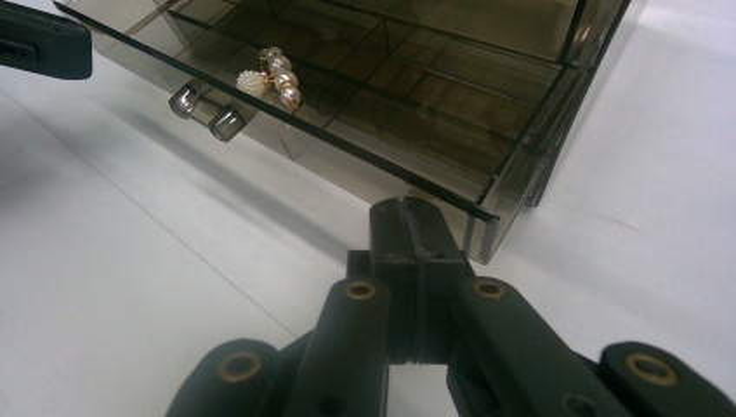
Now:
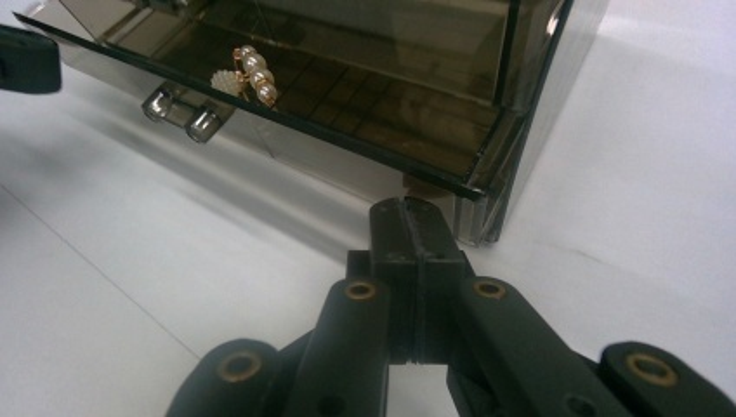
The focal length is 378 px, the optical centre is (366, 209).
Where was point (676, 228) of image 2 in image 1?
[709, 202]
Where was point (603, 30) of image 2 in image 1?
[643, 19]
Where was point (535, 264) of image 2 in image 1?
[572, 229]
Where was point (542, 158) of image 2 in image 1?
[580, 135]
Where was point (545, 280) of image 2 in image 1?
[581, 244]
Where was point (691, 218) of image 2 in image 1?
[725, 193]
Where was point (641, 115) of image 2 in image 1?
[678, 99]
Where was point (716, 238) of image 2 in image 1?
out of view
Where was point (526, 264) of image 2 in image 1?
[563, 229]
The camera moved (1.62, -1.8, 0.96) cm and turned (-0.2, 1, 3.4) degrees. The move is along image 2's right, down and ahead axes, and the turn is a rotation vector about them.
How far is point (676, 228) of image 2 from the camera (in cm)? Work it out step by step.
In image 1: (709, 202)
Lens distortion: small
Corrected for the turn = (709, 202) rotated by (0.2, -1, -3.4) degrees = (696, 181)
Disparity in y = 181 − 228 = -47 px
Pixels from centre = 181 − 209 = -28 px
Depth = (focal length × move down − pixels from centre × move ahead) ÷ disparity = (378 × (-1.8) − (-28) × 0.96) ÷ (-47) = (-680.4 − (-26.88)) ÷ (-47) = -653.52 ÷ (-47) = 13.9 cm
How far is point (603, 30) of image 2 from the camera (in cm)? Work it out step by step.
In image 1: (643, 19)
Lens distortion: small
Corrected for the turn = (643, 19) rotated by (0.2, -1, -3.4) degrees = (622, 4)
Disparity in y = 4 − 30 = -26 px
Pixels from centre = 4 − 209 = -205 px
Depth = (focal length × move down − pixels from centre × move ahead) ÷ disparity = (378 × (-1.8) − (-205) × 0.96) ÷ (-26) = (-680.4 − (-196.8)) ÷ (-26) = -483.6 ÷ (-26) = 18.6 cm
